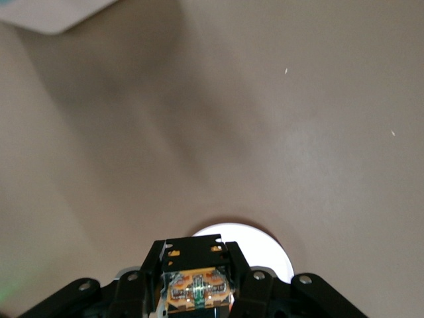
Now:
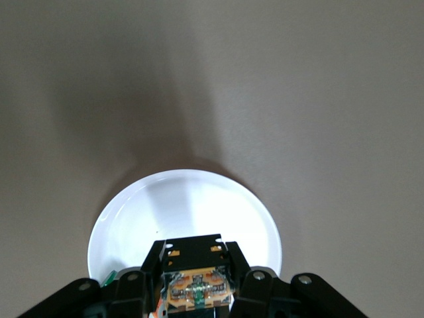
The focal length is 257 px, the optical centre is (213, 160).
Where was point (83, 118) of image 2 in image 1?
[155, 209]
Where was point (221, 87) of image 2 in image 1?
[223, 171]
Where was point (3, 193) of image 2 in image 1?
[128, 257]
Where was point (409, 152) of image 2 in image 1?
[366, 175]
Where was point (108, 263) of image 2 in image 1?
hidden
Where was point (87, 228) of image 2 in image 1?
hidden
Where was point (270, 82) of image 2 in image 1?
[252, 160]
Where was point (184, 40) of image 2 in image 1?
[195, 152]
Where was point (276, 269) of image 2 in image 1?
hidden
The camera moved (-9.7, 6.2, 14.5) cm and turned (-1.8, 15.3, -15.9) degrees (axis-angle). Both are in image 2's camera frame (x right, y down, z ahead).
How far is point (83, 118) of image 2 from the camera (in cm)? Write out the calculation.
Same point in image 1: (155, 209)
Lens distortion: small
Corrected for the turn = (155, 209) rotated by (1.8, -15.3, 15.9) degrees = (66, 176)
Parallax in y = 176 - 118 = 58 px
Pixels from centre = 176 - 160 = 16 px
Depth = (focal length * move down - pixels from centre * move ahead) / parallax = (257 * 6.2 - 16 * 14.5) / 58 = (1593.4 - 232) / 58 = 1361.4 / 58 = 23.5 cm
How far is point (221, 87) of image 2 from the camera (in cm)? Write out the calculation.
Same point in image 1: (223, 171)
Lens distortion: small
Corrected for the turn = (223, 171) rotated by (1.8, -15.3, 15.9) degrees = (152, 156)
Parallax in x = 152 - 221 = -69 px
Pixels from centre = 152 - 213 = -61 px
Depth = (focal length * move right - pixels from centre * move ahead) / parallax = (257 * (-9.7) - (-61) * 14.5) / (-69) = (-2492.9 - (-884.5)) / (-69) = -1608.4 / (-69) = 23.3 cm
